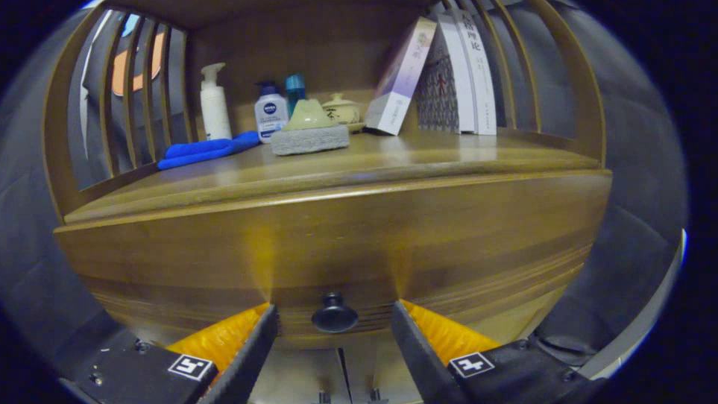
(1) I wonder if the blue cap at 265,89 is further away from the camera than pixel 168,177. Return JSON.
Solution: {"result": true}
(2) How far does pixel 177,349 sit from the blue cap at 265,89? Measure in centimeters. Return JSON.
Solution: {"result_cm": 44.7}
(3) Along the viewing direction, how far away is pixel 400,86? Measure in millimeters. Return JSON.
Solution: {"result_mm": 282}
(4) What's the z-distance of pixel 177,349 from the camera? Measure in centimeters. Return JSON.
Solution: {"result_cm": 6.2}
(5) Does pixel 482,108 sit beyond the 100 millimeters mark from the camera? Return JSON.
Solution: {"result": true}
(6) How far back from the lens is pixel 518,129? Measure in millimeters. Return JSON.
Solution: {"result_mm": 261}
